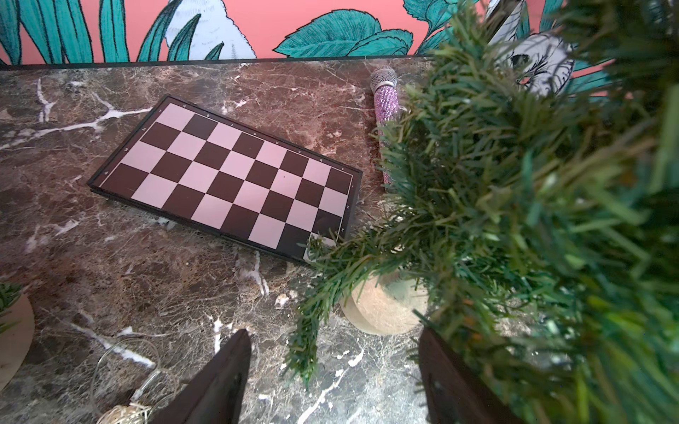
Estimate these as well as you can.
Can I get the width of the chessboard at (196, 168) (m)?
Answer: around 0.144 metres
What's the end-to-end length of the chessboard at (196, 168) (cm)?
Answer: around 27.6 centimetres
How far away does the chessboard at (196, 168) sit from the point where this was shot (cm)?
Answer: around 28.1 centimetres
